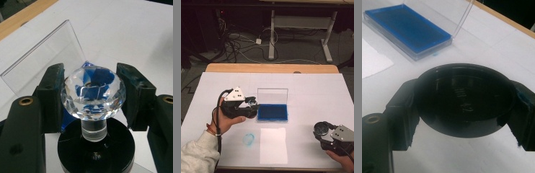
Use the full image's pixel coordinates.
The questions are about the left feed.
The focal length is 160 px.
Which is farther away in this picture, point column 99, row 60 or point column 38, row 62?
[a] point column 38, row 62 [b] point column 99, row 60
b
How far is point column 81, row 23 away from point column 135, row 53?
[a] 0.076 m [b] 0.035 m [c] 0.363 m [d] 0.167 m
d
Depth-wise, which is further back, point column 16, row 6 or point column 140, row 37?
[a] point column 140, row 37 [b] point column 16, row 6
b
